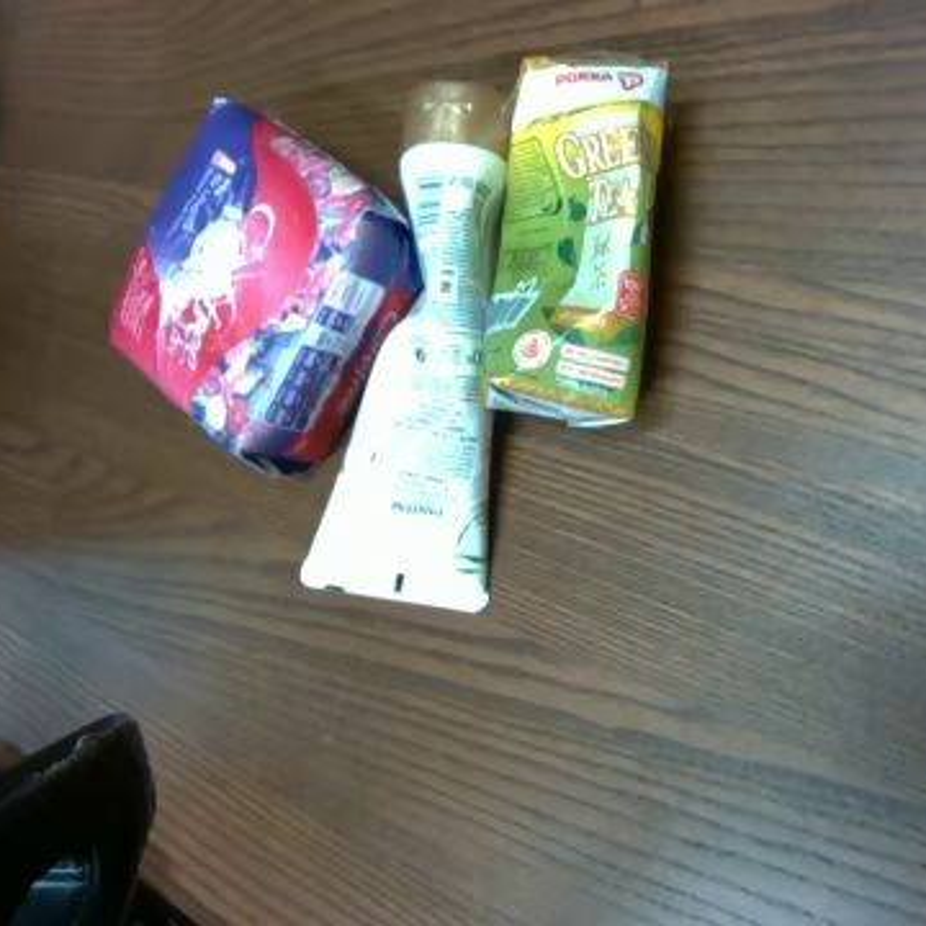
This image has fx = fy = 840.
In a left-right flipped copy of this picture, which side would the packet located at x=587, y=127 be on relative to the cream tube located at x=397, y=549, left or right?
Answer: left
Knock the packet located at x=587, y=127 into the cream tube located at x=397, y=549: which way does the cream tube located at x=397, y=549 go on camera, right or left?
Answer: left
